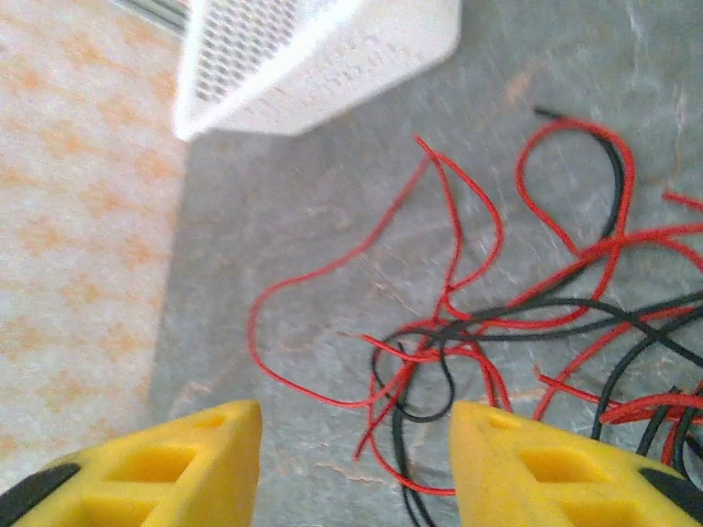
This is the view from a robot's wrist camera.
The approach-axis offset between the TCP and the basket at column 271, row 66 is 20.3 cm.
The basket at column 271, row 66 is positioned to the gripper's left.
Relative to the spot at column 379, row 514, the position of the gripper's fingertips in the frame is higher.
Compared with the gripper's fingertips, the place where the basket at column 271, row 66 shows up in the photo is higher.
